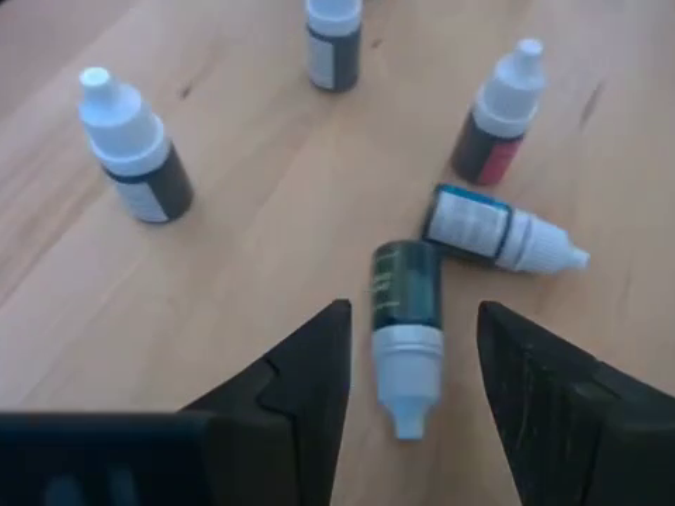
To list the dark tiny bottle at pixel (331, 26) after the small dark bottle at pixel (131, 145) when naming things across the image from one edge to the other, which edge, right or left, do you begin at?
Answer: Left
Of the small dark bottle at pixel (131, 145) or the dark tiny bottle at pixel (331, 26), which one would someone be wrong to call the one on the left in this photo?
Answer: The dark tiny bottle
